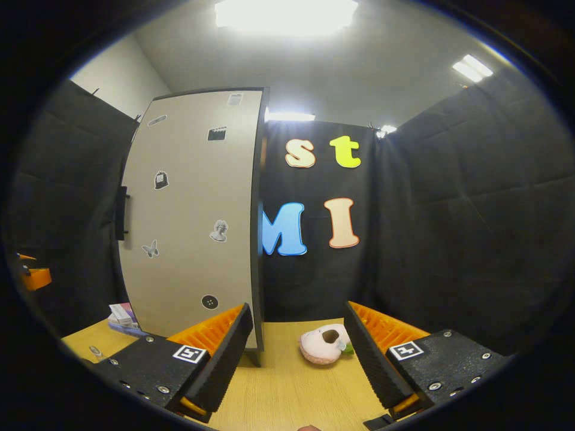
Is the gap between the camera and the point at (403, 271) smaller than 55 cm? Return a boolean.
False

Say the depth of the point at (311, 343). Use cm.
44.2

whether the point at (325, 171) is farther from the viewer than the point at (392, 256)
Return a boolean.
True

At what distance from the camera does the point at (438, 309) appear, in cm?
49.1

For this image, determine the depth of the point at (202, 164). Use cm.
35.2

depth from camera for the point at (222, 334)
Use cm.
9.8

